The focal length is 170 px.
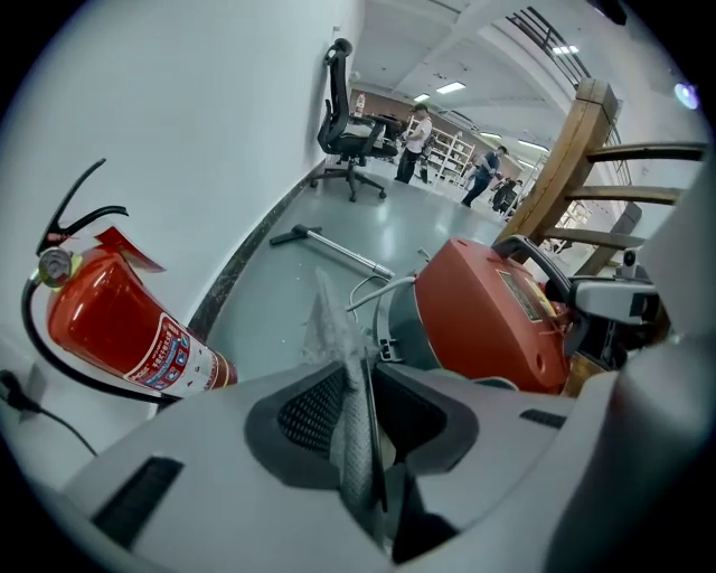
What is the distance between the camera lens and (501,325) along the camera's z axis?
0.088m

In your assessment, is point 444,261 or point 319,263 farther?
point 319,263

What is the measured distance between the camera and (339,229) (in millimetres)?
924

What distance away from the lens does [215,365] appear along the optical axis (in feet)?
0.863

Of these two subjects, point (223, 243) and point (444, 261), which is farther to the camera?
point (223, 243)

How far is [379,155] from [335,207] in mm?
555

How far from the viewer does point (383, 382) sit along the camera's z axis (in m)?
0.086

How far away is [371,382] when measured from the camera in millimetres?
94

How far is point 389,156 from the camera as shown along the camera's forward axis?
111.3cm

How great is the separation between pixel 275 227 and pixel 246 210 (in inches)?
10.46

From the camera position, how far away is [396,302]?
20.5 centimetres

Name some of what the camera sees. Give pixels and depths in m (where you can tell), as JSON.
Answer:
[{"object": "red fire extinguisher", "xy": [124, 325]}, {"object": "red vacuum cleaner", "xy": [492, 325], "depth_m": 0.093}, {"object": "metal tube", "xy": [337, 249], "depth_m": 0.694}]

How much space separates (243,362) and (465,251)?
1.762 ft

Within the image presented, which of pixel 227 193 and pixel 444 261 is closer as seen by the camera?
pixel 444 261

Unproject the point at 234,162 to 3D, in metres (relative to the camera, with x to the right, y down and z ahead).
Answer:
(-0.371, -0.363, 0.374)

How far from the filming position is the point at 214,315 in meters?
0.418

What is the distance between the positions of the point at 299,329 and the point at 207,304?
0.927 ft

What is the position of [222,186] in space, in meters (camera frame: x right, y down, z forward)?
(-0.385, -0.276, 0.362)
